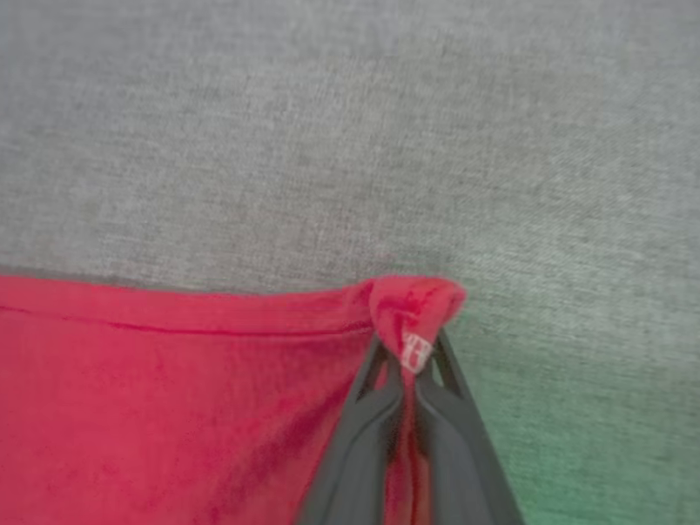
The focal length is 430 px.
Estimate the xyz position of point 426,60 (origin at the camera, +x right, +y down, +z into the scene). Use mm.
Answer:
(24, -64, 132)

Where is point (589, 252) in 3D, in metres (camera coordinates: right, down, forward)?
(0.065, -0.003, 0.111)

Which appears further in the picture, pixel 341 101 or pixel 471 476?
pixel 341 101

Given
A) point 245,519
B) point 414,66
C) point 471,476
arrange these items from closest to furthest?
point 471,476 < point 245,519 < point 414,66

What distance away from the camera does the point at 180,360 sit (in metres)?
0.113

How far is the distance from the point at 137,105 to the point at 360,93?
72 millimetres

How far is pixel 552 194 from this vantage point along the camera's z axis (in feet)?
0.380

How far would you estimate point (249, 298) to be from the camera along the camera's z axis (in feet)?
0.373

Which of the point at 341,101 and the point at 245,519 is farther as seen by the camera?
the point at 341,101

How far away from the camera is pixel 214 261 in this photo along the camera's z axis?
0.125 meters

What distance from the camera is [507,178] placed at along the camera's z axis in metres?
0.119

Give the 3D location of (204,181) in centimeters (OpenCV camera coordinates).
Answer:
(-4.3, -2.4, 13.2)

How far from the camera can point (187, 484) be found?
0.348 feet

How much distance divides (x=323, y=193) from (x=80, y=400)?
82 mm

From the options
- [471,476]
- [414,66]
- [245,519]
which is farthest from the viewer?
[414,66]

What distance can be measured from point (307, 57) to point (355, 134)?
0.108ft

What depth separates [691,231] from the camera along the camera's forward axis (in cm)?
10.8

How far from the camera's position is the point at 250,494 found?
0.340 feet

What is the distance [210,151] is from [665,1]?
155mm

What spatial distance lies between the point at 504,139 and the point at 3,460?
6.23 inches

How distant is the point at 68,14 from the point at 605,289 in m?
0.203

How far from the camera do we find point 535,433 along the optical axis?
10.3cm

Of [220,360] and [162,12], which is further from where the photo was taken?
[162,12]
